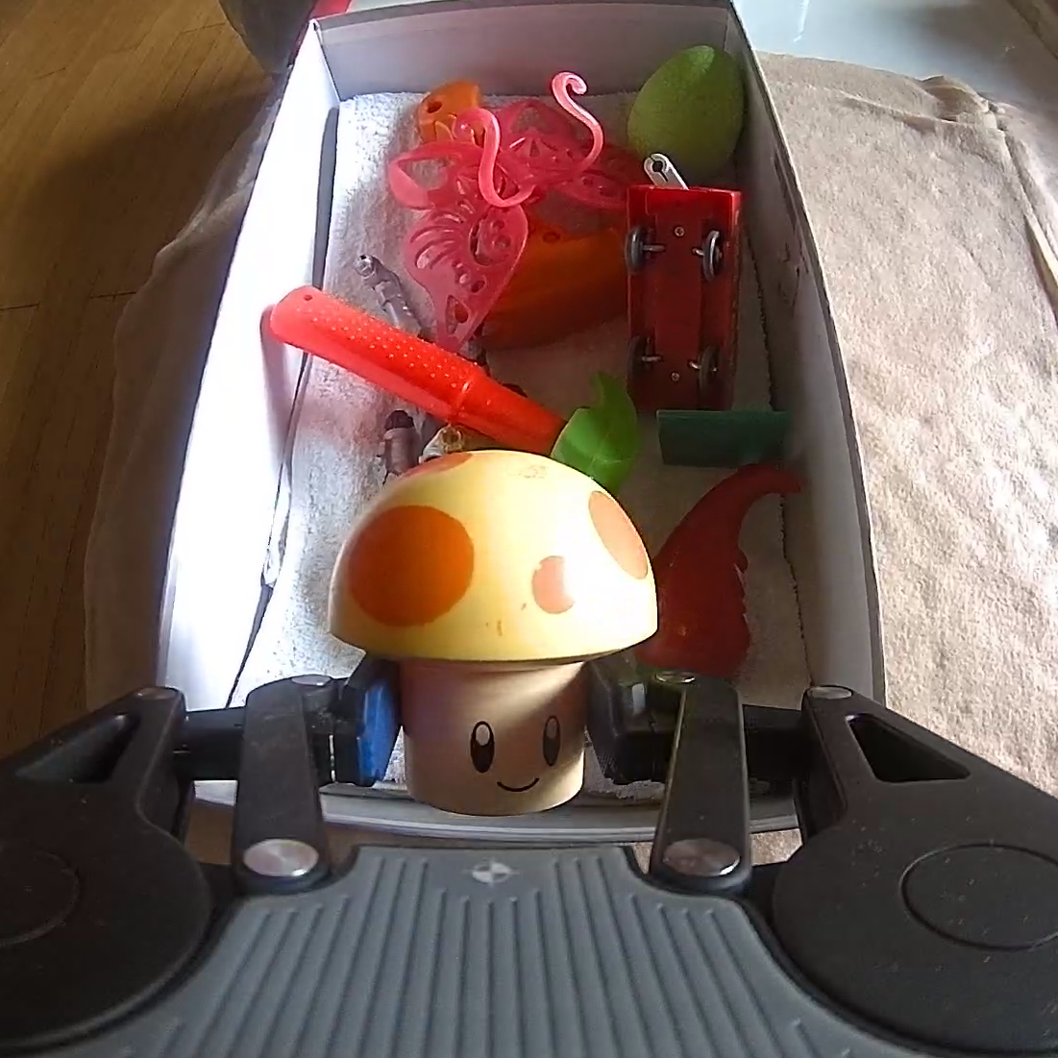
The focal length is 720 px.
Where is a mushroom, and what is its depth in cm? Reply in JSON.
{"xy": [492, 570], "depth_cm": 11.1}
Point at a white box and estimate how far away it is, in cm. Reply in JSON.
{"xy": [508, 40], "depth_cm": 29.7}
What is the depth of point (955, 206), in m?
0.348
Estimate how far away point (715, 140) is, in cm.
27.1
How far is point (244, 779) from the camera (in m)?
0.074
